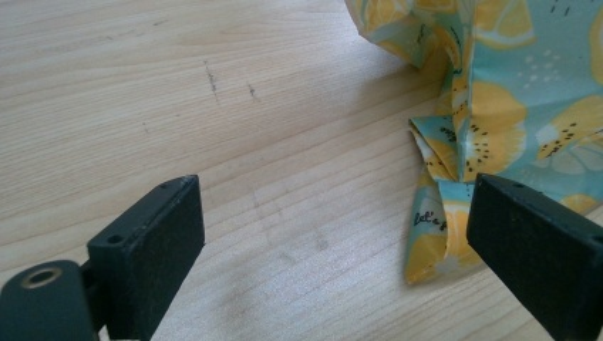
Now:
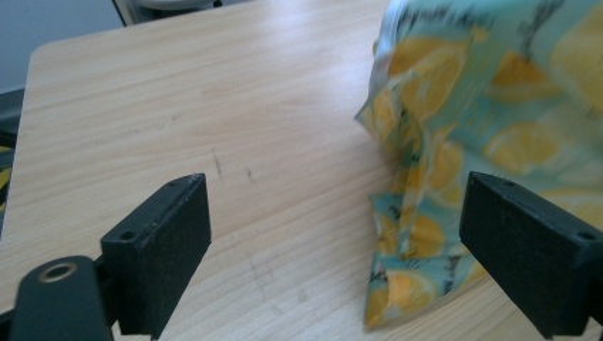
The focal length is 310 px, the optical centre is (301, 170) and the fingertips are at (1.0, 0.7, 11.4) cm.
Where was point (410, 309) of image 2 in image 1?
[470, 261]
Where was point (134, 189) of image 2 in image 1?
[104, 106]
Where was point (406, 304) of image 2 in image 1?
[466, 255]
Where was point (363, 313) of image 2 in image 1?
[402, 265]
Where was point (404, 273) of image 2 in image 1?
[466, 210]
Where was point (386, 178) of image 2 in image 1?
[427, 101]
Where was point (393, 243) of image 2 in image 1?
[450, 169]
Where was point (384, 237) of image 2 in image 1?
[439, 161]
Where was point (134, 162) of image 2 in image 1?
[105, 74]
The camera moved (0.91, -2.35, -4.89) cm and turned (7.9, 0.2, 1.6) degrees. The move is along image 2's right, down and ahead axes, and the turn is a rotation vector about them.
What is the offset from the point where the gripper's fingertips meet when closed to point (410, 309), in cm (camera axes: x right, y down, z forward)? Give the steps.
In image 1: (470, 261)
Lens distortion: small
Without the rotation = (470, 261) rotated by (-7.9, -0.2, -1.6) degrees = (480, 304)
Shift in x = 480 − 410 = 70 px
Pixels from centre = 480 − 301 = 179 px
Depth = (focal length × move right − pixels from centre × move ahead) / shift = (310 × 0.91 − 179 × (-4.89)) / 70 = (282.1 − (-875.31)) / 70 = 1157.41 / 70 = 16.5 cm
Right of the camera = (x − centre x) × depth / focal length = (410 − 301) × 16.5 / 310 = 5.8 cm
Down from the camera = (y − centre y) × depth / focal length = (309 − 170) × 16.5 / 310 = 7.4 cm
Offset = (right, down, depth) − fingertips = (5.8, 7.4, 16.5) − (1.0, 0.7, 11.4) = (4.8, 6.7, 5.1) cm
Would closing now pinch that exact spot? no
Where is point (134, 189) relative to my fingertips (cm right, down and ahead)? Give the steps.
In image 1: (104, 106)
Lens distortion: small
Without the rotation = (104, 106) rotated by (-7.9, -0.2, -1.6) degrees = (105, 155)
Shift in y = 155 − 189 = -34 px
Pixels from centre = 155 − 170 = -15 px
Depth = (focal length × move down − pixels from centre × move ahead) / shift = (310 × (-2.35) − (-15) × (-4.89)) / (-34) = (-728.5 − 73.35) / (-34) = -801.85 / (-34) = 23.6 cm
Right of the camera ≈ -12.9 cm
Down from the camera ≈ 1.5 cm
Offset = (right, down, depth) − fingertips = (-12.9, 1.5, 23.6) − (1.0, 0.7, 11.4) = (-13.9, 0.8, 12.2) cm
Would closing now pinch that exact spot? no
